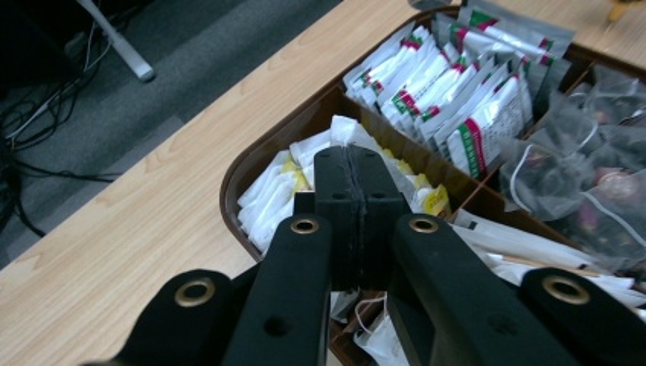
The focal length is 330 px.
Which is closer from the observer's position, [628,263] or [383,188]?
[383,188]

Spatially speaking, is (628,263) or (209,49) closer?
(628,263)

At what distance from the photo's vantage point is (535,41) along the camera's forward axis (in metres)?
0.23

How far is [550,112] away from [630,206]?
0.229ft

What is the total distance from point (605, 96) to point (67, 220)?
17.15 inches

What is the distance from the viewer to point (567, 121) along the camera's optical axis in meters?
0.20

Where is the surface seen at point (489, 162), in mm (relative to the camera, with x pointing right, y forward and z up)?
(112, 222, 14)

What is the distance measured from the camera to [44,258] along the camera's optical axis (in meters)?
0.29

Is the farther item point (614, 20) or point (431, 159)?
point (614, 20)

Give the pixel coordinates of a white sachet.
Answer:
(345, 131)

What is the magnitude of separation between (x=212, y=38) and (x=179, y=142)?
5.170 feet

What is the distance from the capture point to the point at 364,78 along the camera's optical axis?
0.25m

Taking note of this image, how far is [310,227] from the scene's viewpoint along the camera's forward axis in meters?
0.08

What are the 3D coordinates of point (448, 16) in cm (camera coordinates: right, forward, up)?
(9.8, 25.8, 13.1)

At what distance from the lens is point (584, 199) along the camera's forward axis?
0.562 feet

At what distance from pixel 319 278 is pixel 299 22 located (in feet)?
5.78

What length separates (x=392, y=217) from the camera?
88 millimetres

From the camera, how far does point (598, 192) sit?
17.1cm
